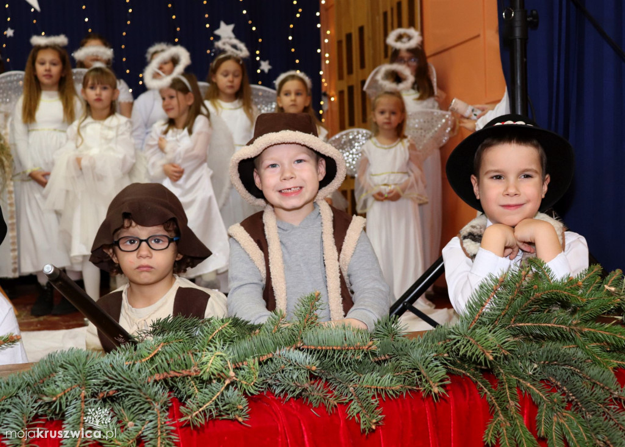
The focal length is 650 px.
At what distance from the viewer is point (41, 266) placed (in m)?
4.99

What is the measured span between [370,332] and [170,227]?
1.14m

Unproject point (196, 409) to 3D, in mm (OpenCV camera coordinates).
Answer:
(-137, 220, 764)

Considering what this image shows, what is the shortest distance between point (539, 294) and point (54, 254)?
4.75 metres

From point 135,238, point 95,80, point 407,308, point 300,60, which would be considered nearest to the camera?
point 135,238

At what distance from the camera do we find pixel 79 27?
21.3 feet

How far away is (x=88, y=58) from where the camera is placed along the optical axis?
555 cm

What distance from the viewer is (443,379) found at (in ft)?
2.91

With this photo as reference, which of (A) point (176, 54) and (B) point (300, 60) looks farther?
(B) point (300, 60)

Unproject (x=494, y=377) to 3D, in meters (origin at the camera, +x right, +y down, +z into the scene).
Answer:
(0.26, 0.22, 0.91)

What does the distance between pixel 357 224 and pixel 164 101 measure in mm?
3606

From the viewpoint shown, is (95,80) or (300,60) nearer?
(95,80)

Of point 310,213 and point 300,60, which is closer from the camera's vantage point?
point 310,213

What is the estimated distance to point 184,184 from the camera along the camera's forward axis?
5.01 m

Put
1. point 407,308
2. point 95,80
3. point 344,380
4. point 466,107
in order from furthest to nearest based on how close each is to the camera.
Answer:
point 95,80, point 466,107, point 407,308, point 344,380

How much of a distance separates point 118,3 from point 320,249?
5.57 metres

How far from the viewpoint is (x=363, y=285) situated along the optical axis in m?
1.85

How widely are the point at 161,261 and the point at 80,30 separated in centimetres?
536

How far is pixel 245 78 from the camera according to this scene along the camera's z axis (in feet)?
18.1

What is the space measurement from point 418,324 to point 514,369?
3453 mm

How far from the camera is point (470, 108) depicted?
11.0 ft

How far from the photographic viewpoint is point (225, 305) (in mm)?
2053

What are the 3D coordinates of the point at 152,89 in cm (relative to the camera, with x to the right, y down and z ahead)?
(-141, -118, 566)
